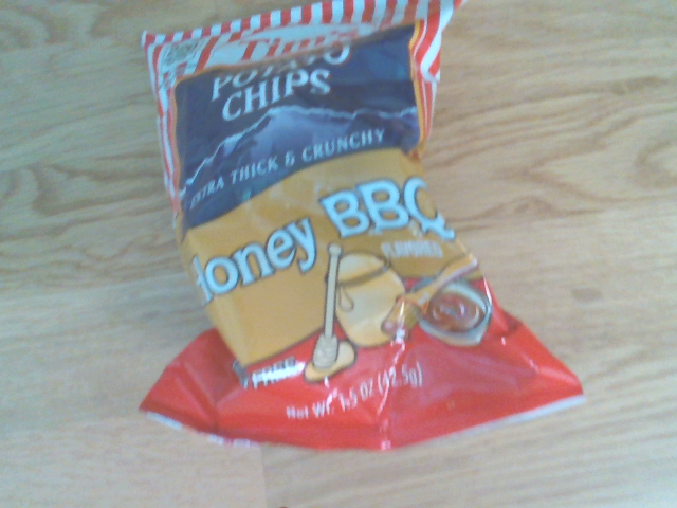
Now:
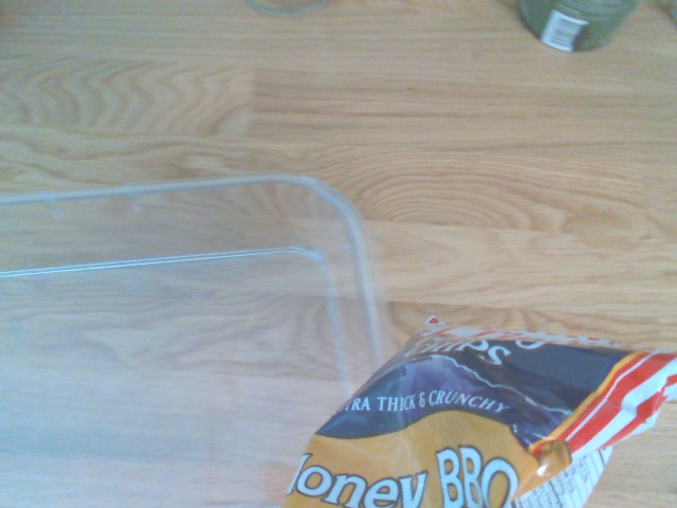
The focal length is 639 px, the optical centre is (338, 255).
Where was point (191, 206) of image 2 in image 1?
out of view
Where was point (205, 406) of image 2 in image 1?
out of view
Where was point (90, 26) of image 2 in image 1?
out of view
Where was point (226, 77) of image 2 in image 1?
out of view
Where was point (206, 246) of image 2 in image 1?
out of view
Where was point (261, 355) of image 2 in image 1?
out of view
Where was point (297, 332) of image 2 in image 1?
out of view
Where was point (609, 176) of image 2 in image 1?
out of view
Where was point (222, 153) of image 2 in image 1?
out of view
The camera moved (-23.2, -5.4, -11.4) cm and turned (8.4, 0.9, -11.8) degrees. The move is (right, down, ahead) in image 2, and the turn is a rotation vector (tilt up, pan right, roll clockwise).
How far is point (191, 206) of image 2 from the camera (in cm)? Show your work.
Match in image 1: out of view, so can't triangulate
Depth by eye ~ 40.2 cm
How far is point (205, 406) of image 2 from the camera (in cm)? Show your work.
Match in image 1: out of view, so can't triangulate
Depth by eye ~ 36.9 cm
